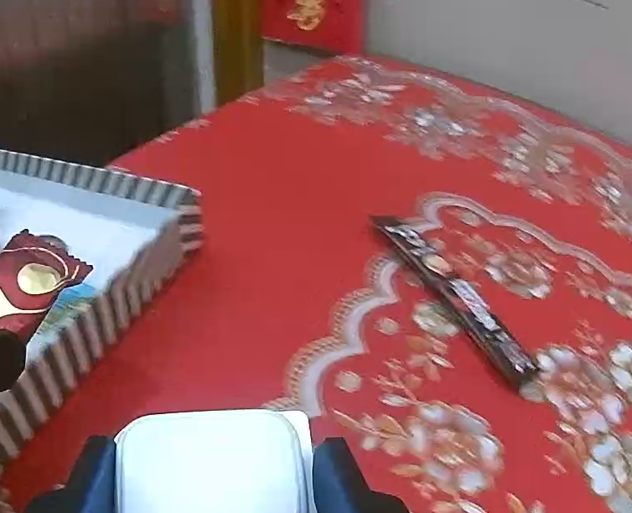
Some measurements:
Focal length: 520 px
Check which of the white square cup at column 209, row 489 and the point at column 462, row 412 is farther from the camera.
The point at column 462, row 412.
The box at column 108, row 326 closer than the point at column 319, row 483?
No.
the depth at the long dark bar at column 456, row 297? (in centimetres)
28.6 centimetres.
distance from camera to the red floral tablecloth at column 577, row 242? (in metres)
0.369 metres.
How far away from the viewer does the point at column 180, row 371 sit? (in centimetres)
23.8 centimetres.
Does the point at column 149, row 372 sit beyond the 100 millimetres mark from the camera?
Yes.
